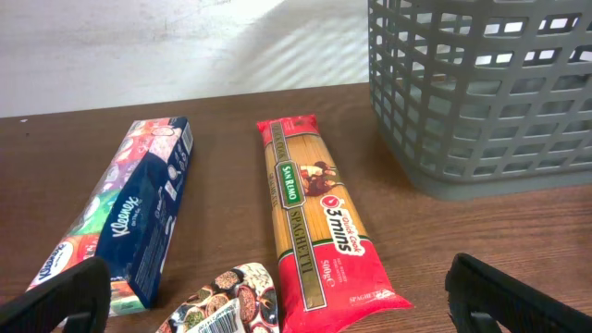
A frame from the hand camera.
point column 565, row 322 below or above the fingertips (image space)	below
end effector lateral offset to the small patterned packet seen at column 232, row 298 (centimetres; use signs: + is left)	+3.8
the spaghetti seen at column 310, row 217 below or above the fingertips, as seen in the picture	above
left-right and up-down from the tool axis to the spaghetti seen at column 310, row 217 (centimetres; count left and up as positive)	[-1.3, -9.9]
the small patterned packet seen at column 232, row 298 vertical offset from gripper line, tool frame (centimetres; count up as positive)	-7.8
